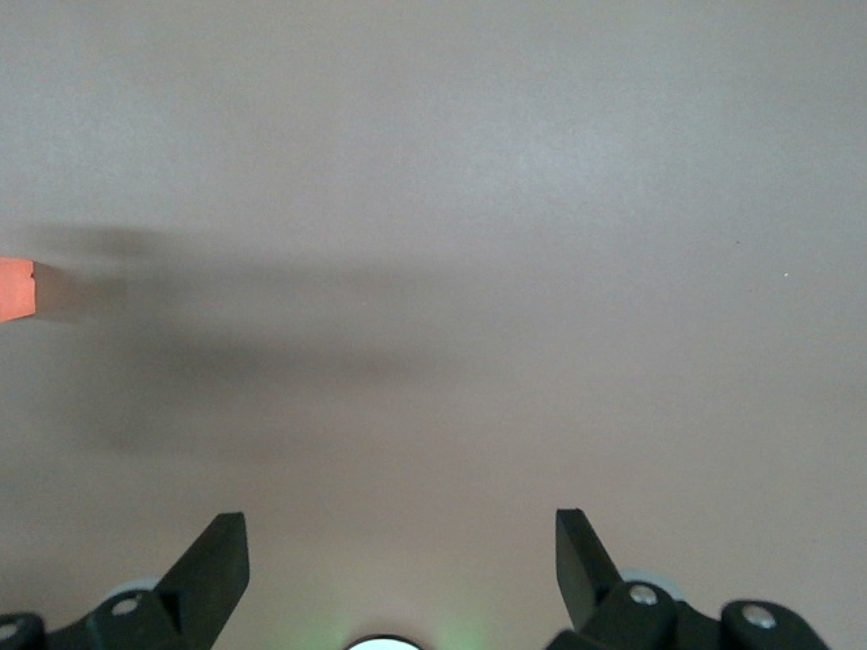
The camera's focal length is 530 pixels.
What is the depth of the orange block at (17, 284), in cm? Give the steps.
Actual span ~ 6.6 cm
Opposite edges: (17, 259), (17, 317)
Span in pixels = 317 - 259 = 58 px
Distance from the camera = focal length * actual span / span in pixels = 530 * 6.6 / 58 = 60.3 cm
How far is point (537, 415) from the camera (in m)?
0.619
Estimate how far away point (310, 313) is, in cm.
60.2
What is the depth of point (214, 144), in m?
0.563
